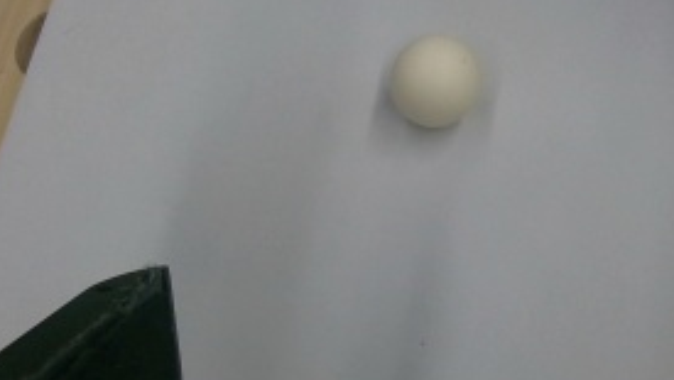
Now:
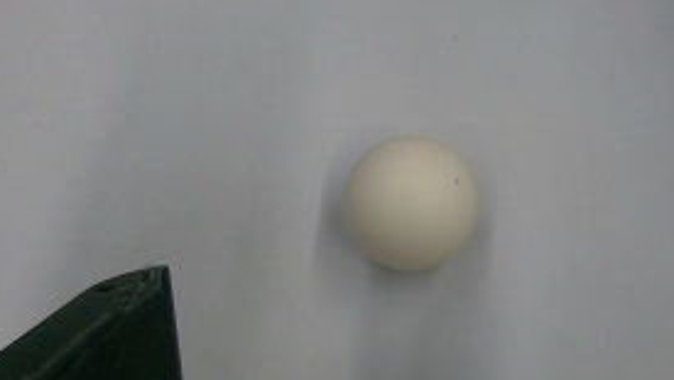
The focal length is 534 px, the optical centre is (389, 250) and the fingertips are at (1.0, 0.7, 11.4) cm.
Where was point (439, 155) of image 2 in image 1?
[452, 46]
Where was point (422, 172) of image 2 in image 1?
[441, 56]
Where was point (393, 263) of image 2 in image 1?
[421, 122]
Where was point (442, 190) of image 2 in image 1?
[454, 70]
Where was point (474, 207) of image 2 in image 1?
[477, 80]
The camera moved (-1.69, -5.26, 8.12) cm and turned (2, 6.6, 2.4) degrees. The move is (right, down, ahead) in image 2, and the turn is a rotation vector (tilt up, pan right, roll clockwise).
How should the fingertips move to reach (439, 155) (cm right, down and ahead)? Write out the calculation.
In image 1: (452, 46)
Lens distortion: small
Without the rotation = (452, 46) rotated by (-2, -6.6, -2.4) degrees = (382, 67)
Disparity in y = 67 - 155 = -88 px
Pixels from centre = 67 - 250 = -183 px
Depth = (focal length * move down - pixels from centre * move ahead) / disparity = (534 * (-5.26) - (-183) * 8.12) / (-88) = (-2808.84 - (-1485.96)) / (-88) = -1322.88 / (-88) = 15.0 cm
Right of the camera = (x - centre x) * depth / focal length = (439 - 389) * 15.0 / 534 = 1.4 cm
Down from the camera = (y - centre y) * depth / focal length = (155 - 250) * 15.0 / 534 = -2.7 cm
Offset = (right, down, depth) - fingertips = (1.4, -2.7, 15.0) - (1.0, 0.7, 11.4) = (0.4, -3.4, 3.6) cm
Is that point where the fingertips would close? no
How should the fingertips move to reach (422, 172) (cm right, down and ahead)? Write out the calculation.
In image 1: (441, 56)
Lens distortion: small
Without the rotation = (441, 56) rotated by (-2, -6.6, -2.4) degrees = (371, 77)
Disparity in y = 77 - 172 = -95 px
Pixels from centre = 77 - 250 = -173 px
Depth = (focal length * move down - pixels from centre * move ahead) / disparity = (534 * (-5.26) - (-173) * 8.12) / (-95) = (-2808.84 - (-1404.76)) / (-95) = -1404.08 / (-95) = 14.8 cm
Right of the camera = (x - centre x) * depth / focal length = (422 - 389) * 14.8 / 534 = 0.9 cm
Down from the camera = (y - centre y) * depth / focal length = (172 - 250) * 14.8 / 534 = -2.2 cm
Offset = (right, down, depth) - fingertips = (0.9, -2.2, 14.8) - (1.0, 0.7, 11.4) = (-0.1, -2.9, 3.4) cm
Is that point where the fingertips would close? no
